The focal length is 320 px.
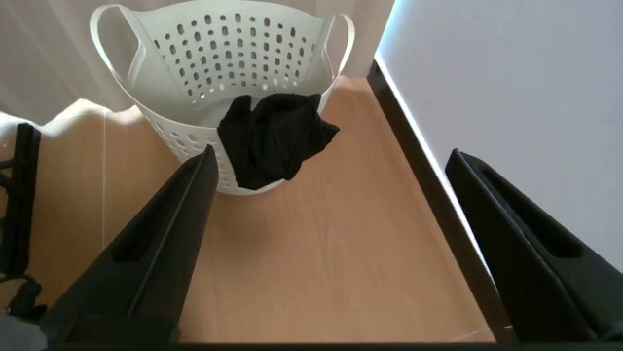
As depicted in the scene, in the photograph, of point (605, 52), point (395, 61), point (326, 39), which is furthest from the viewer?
point (395, 61)

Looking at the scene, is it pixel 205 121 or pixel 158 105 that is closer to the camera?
pixel 158 105

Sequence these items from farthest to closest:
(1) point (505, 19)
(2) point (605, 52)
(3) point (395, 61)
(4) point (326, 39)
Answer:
1. (3) point (395, 61)
2. (4) point (326, 39)
3. (1) point (505, 19)
4. (2) point (605, 52)

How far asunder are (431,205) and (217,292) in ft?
1.938

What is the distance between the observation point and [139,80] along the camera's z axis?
62.8 cm

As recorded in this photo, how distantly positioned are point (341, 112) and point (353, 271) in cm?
49.6

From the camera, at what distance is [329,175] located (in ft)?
2.926

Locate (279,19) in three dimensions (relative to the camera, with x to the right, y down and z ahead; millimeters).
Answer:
(-76, -369, 740)

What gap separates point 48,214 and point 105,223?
143 millimetres

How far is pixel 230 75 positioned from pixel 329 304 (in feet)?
2.137

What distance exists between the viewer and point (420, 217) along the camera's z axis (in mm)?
855

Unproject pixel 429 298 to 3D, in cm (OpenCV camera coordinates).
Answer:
(28.1, 29.0, 75.3)

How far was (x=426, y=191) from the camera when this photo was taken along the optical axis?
0.873 metres

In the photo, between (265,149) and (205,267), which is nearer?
(265,149)

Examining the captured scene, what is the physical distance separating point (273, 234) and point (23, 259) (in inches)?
21.99

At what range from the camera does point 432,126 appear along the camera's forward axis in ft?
2.641

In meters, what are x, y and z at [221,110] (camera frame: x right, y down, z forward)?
(-0.271, -0.198, 0.945)

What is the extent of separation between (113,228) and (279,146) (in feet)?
1.656

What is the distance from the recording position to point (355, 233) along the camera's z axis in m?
0.816

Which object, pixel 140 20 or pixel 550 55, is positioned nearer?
pixel 550 55

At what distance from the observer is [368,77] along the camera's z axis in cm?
106.3

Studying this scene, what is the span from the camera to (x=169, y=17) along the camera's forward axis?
0.676 metres

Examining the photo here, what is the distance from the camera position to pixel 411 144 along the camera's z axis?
90.0cm
